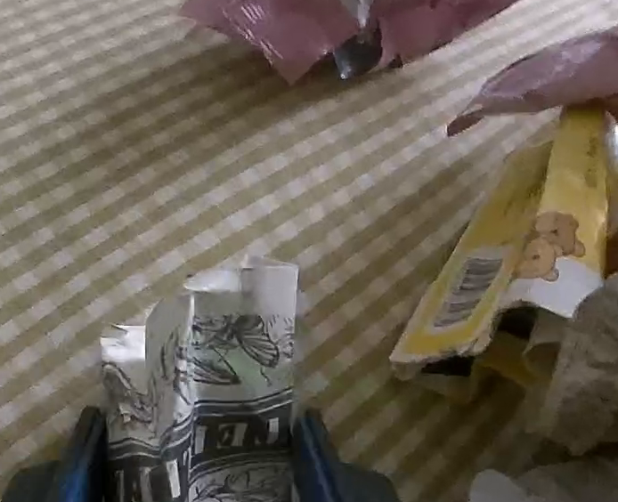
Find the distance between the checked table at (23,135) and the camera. 0.154m
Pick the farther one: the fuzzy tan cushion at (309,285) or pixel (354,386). I can't find the fuzzy tan cushion in this picture.
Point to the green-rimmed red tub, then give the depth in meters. This photo doesn't show any green-rimmed red tub.
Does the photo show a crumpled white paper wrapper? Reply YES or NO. YES
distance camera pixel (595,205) 0.128m
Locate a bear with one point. (531,261)
